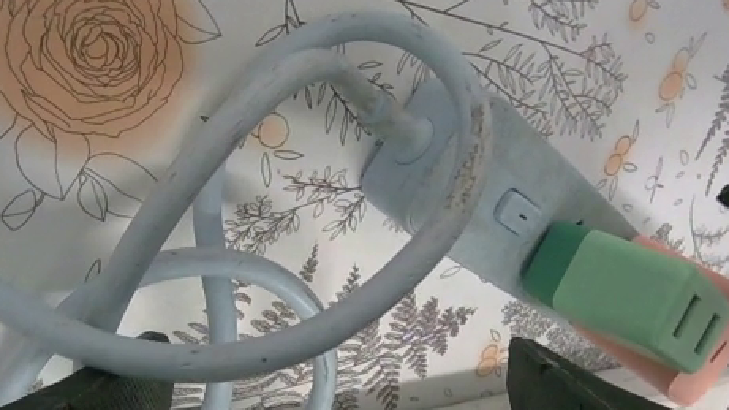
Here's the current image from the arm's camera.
With y pointing up, when moving the mouse from the green plug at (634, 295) to the socket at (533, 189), is the vertical offset positive or negative? positive
Scanning upward from the bottom edge of the image, which of the socket or the green plug do you hit first? the green plug
